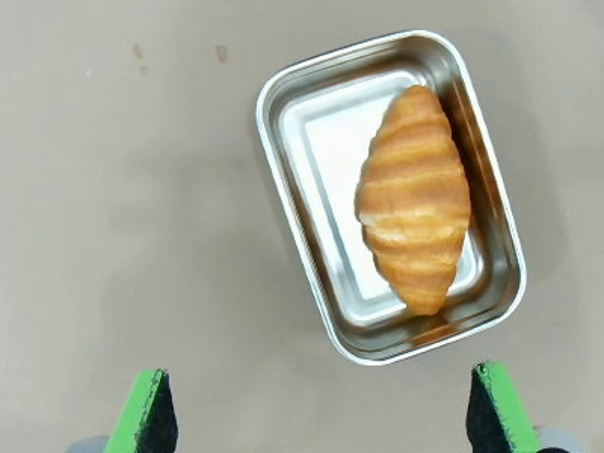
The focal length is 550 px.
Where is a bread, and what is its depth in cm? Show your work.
Location: (412, 192)
Opposite edges: (386, 115), (444, 299)
Size in pixels = √((444 − 386)² + (299 − 115)²) = 193 px
Physical size ≈ 12.3 cm
Distance = focal length × physical size ÷ size in pixels = 550 × 12.3 ÷ 193 = 35.1 cm
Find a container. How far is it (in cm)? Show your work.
Location: (322, 107)
Opposite edges: (345, 49), (443, 345)
Size in pixels = √((443 − 345)² + (345 − 49)²) = 312 px
Physical size ≈ 19.2 cm
Distance = focal length × physical size ÷ size in pixels = 550 × 19.2 ÷ 312 = 33.8 cm
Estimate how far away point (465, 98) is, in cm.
31.4
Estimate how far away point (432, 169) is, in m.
0.320
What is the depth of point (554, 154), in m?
0.364
